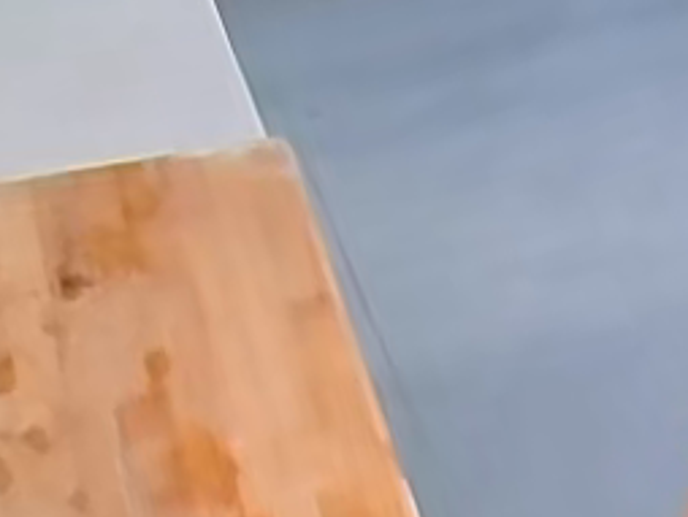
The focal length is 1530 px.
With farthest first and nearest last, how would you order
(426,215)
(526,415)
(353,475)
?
(426,215), (526,415), (353,475)

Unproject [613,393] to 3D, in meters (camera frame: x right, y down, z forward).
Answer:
(0.271, 0.136, 1.594)

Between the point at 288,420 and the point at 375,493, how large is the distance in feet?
0.14

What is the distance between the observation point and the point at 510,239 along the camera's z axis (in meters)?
1.72

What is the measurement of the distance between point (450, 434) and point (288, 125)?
1.429 feet

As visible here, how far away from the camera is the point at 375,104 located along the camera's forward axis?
181.1 cm

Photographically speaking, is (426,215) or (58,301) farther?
(426,215)

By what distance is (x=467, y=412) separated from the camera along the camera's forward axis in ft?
5.06

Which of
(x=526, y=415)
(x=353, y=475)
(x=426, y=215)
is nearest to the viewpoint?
(x=353, y=475)

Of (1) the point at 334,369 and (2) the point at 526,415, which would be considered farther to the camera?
(2) the point at 526,415

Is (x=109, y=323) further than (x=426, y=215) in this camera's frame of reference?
No

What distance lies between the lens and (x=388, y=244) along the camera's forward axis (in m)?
1.68

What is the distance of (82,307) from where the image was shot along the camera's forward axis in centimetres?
61.5

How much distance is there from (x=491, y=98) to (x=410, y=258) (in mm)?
292

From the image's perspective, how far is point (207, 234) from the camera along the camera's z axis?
2.121 feet

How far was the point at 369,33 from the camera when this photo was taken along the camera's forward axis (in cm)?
187.6

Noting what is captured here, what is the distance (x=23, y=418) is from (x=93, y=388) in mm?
29

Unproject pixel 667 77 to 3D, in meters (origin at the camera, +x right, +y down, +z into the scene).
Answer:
(0.404, -0.228, 1.959)

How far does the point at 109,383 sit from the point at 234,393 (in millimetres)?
48

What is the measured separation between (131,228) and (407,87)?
122.5cm

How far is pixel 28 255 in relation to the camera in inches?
24.74

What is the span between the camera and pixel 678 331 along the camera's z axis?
1.65 metres

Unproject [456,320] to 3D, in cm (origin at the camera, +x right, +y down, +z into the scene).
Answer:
(11.6, 6.4, 162.4)
